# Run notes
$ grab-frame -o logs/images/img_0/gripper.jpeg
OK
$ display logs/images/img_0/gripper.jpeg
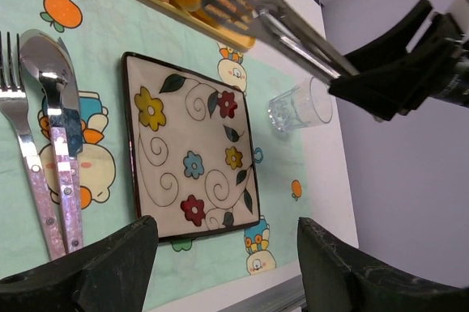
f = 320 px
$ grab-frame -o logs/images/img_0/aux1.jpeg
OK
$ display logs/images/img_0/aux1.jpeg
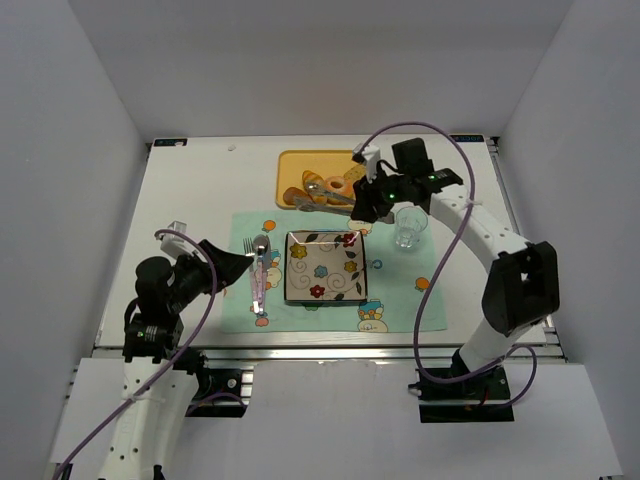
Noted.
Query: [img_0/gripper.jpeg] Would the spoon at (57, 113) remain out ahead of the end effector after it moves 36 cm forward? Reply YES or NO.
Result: NO.
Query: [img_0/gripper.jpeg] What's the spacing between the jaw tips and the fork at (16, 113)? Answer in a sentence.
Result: The fork at (16, 113) is 22.9 cm away.
